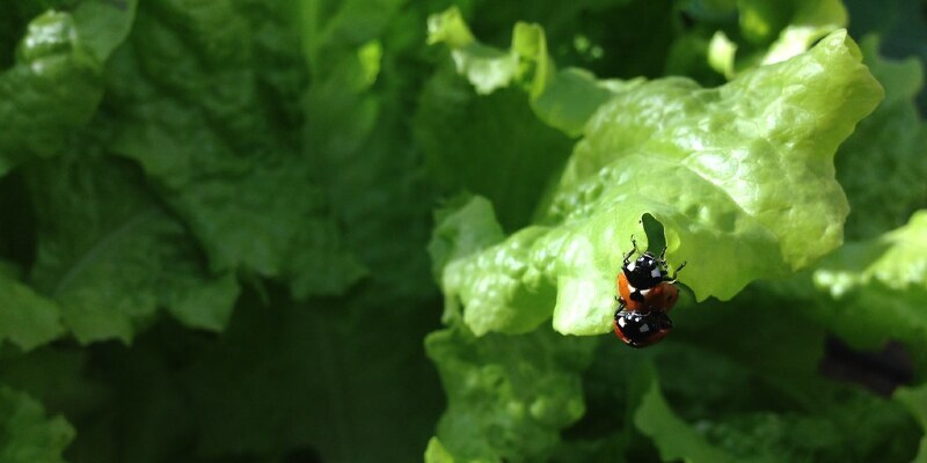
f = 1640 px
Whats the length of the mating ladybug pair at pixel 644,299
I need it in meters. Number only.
0.01

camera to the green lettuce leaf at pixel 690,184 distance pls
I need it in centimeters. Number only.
17

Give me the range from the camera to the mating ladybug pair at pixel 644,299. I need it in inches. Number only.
7

